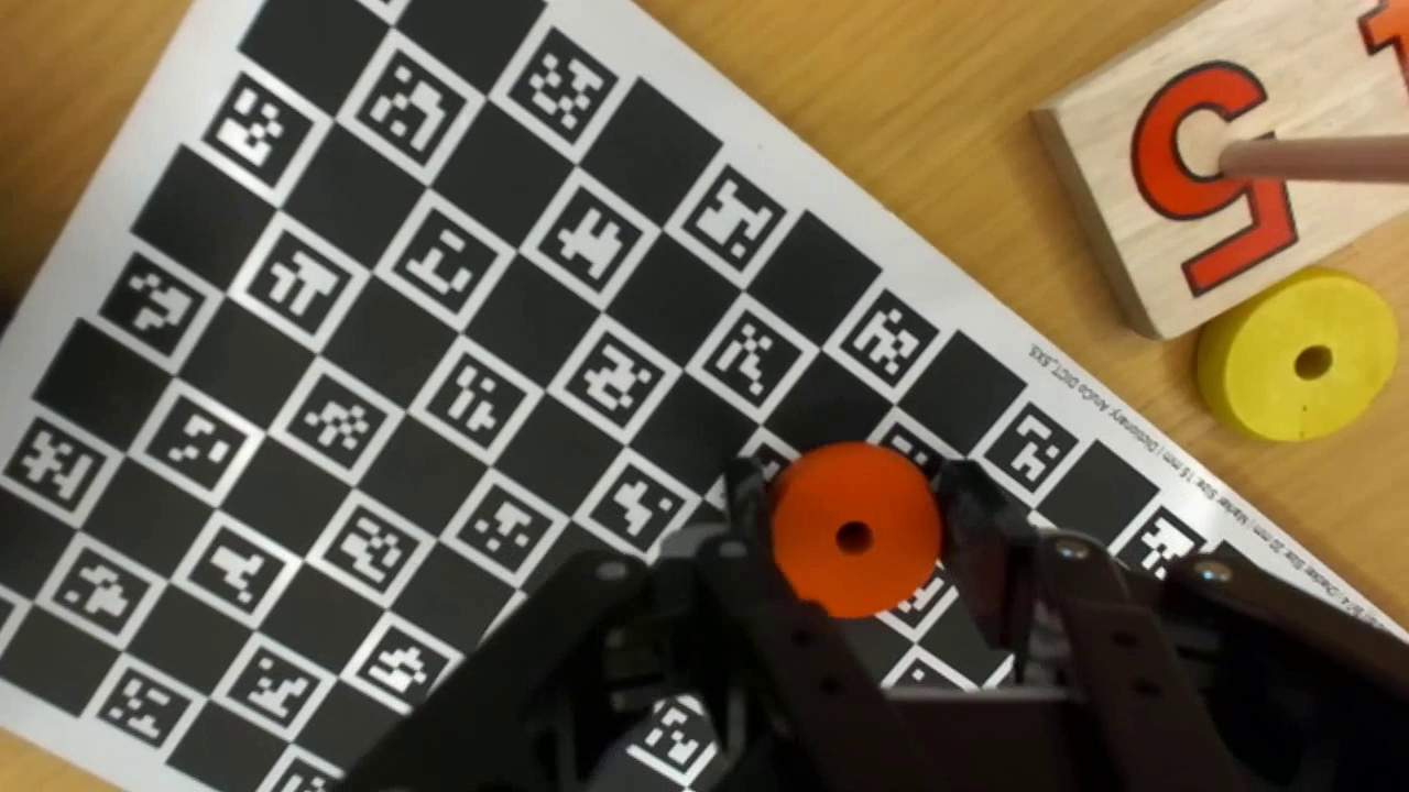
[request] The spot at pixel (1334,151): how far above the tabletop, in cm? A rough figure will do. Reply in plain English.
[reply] Its height is 4 cm.
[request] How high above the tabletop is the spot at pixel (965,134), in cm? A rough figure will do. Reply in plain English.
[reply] It's 0 cm up.
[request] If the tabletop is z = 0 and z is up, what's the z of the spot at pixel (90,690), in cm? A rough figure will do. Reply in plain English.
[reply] It's 2 cm up.
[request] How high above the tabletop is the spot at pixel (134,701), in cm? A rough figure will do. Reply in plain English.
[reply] Its height is 2 cm.
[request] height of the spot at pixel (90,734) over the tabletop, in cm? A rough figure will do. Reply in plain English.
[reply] It's 2 cm up.
